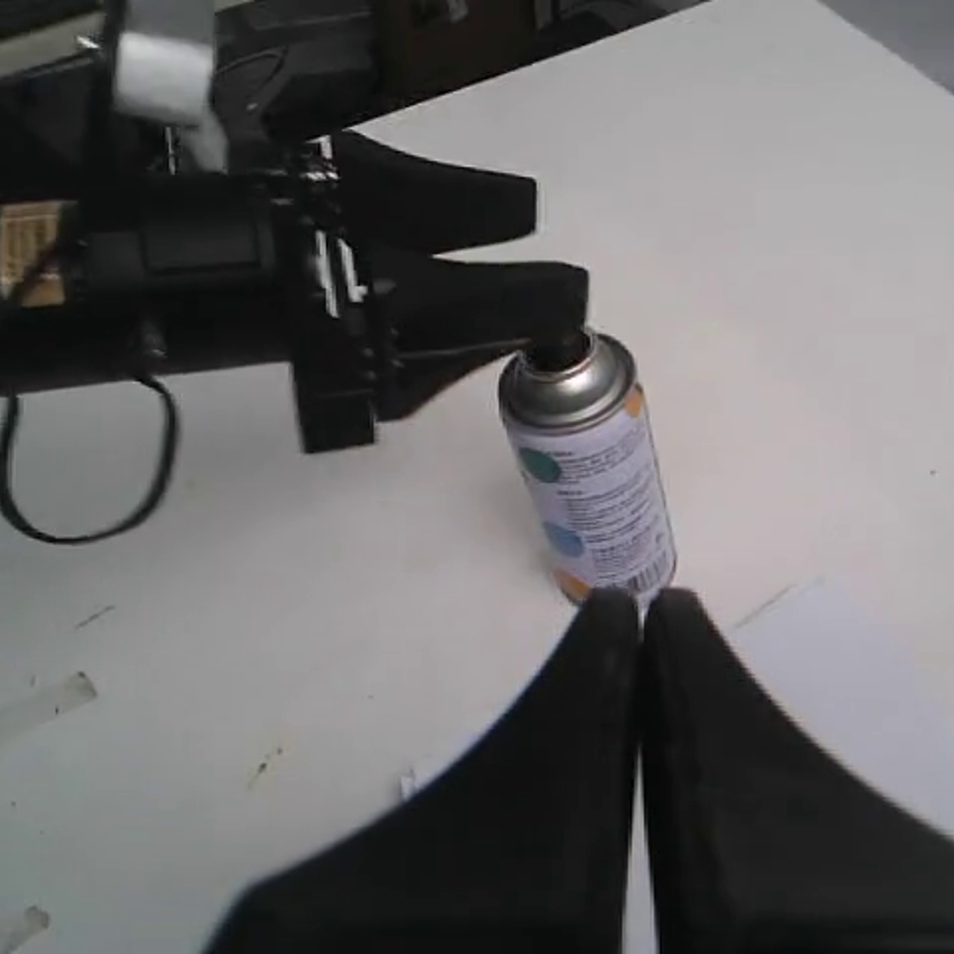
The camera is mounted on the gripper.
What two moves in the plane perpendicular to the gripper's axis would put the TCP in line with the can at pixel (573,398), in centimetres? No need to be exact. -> To center the can at pixel (573,398) on the tool axis, the gripper moves 2 cm left and 4 cm down.
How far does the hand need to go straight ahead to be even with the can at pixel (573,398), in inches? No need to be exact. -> To be level with the can at pixel (573,398), the gripper must still advance 10 in.
